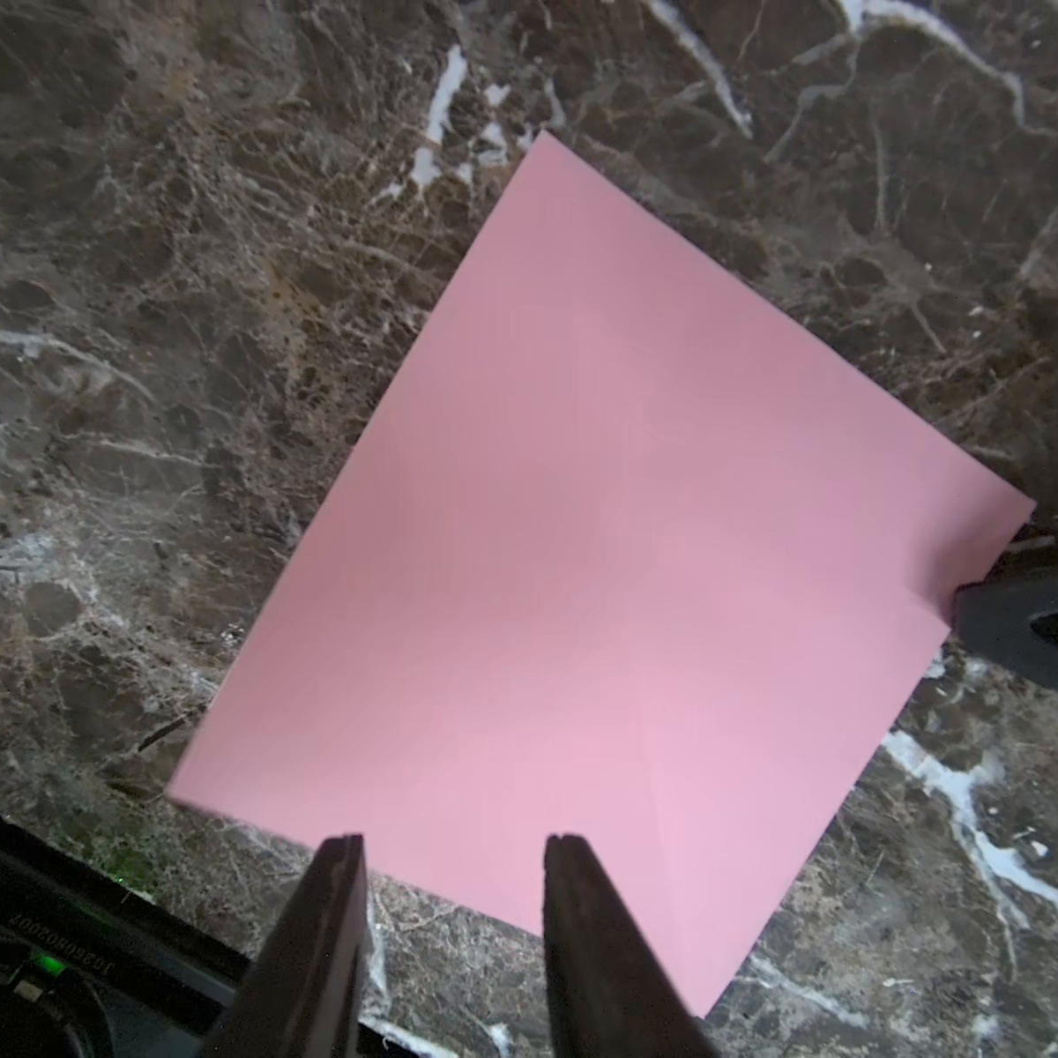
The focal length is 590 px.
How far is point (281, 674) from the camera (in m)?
0.184
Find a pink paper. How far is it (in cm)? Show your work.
Pixel: (602, 550)
Opposite edges: (437, 895), (788, 318)
Apparent span = sqrt((788 - 437)^2 + (895 - 318)^2) = 675 px
Actual span ≈ 20.4 cm
Depth = focal length * actual span / apparent span = 590 * 20.4 / 675 = 17.8 cm
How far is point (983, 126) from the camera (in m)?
0.181
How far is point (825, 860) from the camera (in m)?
0.193
